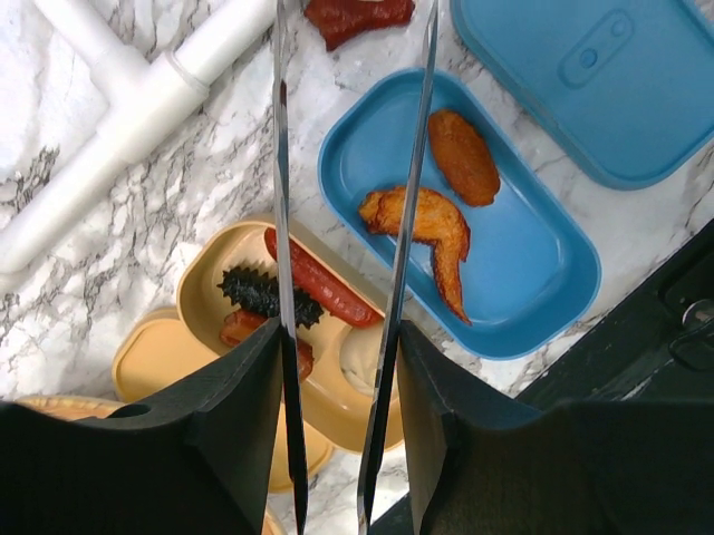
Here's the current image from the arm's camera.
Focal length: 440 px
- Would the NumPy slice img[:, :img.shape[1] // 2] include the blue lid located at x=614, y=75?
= no
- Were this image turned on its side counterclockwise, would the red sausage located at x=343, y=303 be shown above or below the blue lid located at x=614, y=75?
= below
